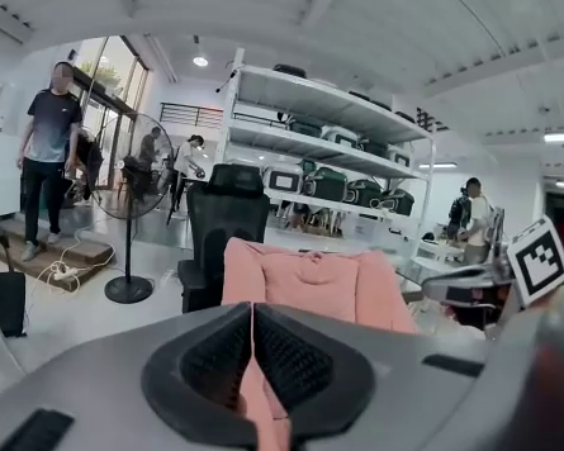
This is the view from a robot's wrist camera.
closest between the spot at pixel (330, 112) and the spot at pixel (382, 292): the spot at pixel (382, 292)
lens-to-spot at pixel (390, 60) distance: 1.77 m
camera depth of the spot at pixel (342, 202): 1.77 m
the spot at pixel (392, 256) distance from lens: 1.86 m
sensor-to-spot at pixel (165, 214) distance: 2.99 m
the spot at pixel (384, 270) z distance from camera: 0.71 m
